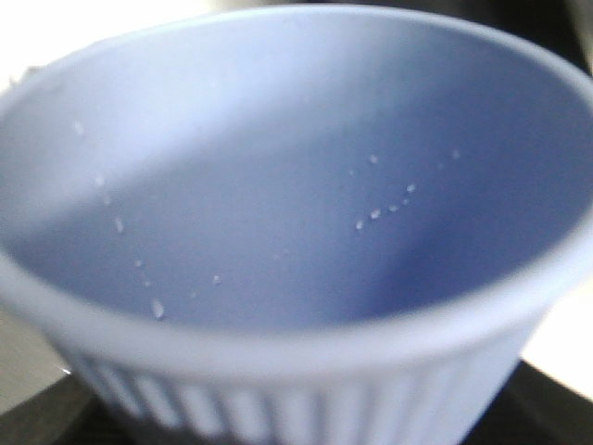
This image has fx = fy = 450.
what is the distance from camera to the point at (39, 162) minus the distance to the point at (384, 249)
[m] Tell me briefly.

That's about -0.044 m.

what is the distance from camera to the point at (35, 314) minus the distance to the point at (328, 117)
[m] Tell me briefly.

That's about -0.061 m.

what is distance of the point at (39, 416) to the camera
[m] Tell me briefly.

0.065 m or so.

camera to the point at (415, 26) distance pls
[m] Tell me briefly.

The depth is 0.094 m.

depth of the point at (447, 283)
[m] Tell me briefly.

About 0.111 m.

